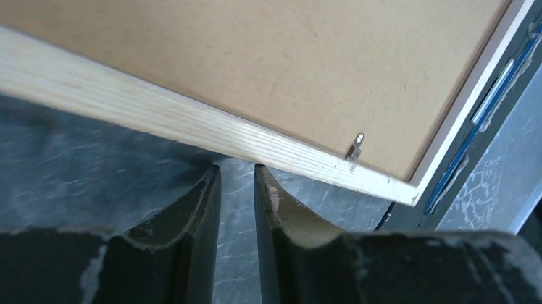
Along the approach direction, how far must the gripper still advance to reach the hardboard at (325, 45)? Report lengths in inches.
Estimated 1.9 in.
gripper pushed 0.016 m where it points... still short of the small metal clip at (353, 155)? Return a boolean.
True
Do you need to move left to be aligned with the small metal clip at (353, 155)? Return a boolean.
False
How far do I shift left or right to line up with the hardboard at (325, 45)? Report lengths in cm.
It comes to 4.4 cm to the right.
